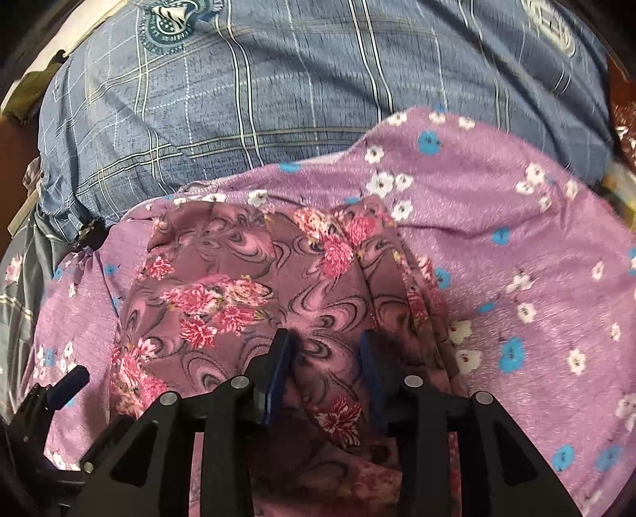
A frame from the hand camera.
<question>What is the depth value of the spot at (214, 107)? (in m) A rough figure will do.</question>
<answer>roughly 0.21 m</answer>
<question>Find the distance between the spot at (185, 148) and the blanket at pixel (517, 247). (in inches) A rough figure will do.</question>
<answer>roughly 14 in</answer>
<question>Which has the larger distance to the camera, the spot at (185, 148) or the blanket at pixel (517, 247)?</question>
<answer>the spot at (185, 148)</answer>
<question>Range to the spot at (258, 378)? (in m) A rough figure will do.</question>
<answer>roughly 0.08 m</answer>
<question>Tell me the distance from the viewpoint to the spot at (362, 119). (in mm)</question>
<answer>roughly 218 mm</answer>
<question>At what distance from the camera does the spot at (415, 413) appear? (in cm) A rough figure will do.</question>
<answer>roughly 6 cm</answer>
